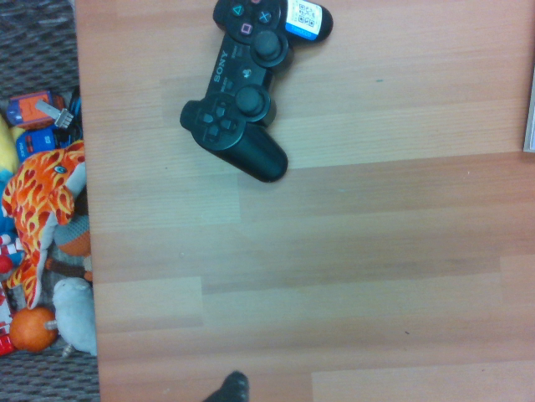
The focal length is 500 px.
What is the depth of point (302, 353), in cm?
36.8
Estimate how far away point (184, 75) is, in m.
0.375
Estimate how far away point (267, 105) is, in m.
0.333
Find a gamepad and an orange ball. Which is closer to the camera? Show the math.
Gamepad: at (227, 123), depth ≈ 32.9 cm
Orange ball: at (28, 334), depth ≈ 71.1 cm
Depths: 32.9 < 71.1
Answer: gamepad
